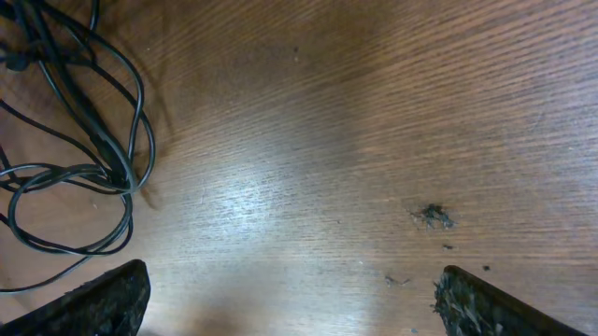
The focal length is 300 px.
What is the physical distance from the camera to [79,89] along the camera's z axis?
21.7 cm

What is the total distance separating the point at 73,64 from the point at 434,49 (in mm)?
225

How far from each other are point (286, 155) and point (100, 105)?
0.148m

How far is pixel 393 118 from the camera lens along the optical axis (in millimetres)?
134

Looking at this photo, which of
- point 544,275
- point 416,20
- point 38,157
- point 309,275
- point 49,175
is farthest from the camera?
point 38,157

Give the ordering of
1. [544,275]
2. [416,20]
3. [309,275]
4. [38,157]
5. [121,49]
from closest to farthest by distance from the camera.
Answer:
[416,20]
[544,275]
[121,49]
[309,275]
[38,157]

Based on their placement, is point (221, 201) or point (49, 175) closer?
point (221, 201)

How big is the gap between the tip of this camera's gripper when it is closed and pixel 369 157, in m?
0.075

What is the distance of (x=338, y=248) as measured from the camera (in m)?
0.186

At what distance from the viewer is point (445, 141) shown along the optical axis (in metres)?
0.130

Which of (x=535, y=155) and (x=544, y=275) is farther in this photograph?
(x=544, y=275)

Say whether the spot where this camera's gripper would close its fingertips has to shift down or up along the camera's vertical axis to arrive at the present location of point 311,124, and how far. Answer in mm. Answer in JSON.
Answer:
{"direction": "up", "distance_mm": 56}

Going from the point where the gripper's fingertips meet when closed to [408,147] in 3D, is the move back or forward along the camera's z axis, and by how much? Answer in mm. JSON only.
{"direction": "forward", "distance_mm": 43}

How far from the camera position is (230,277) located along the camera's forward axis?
255 millimetres

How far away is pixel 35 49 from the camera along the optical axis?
8.16 inches

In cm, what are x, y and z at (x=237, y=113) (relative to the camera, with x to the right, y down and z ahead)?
(-3.2, -3.0, 16.8)

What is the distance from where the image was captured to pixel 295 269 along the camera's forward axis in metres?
0.214

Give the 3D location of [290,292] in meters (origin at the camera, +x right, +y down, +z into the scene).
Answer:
(-0.005, 0.096, 0.230)

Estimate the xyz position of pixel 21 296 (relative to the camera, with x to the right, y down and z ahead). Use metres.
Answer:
(-0.587, 0.276, 0.642)

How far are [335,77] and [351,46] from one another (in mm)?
15

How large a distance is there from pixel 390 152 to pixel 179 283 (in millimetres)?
255

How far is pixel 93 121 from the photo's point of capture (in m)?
0.217

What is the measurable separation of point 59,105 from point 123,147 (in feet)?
0.222

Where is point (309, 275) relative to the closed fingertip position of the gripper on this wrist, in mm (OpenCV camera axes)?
(10, 41, 116)

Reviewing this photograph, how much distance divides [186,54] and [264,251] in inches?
5.44

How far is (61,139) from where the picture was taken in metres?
0.262

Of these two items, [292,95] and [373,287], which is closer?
[292,95]
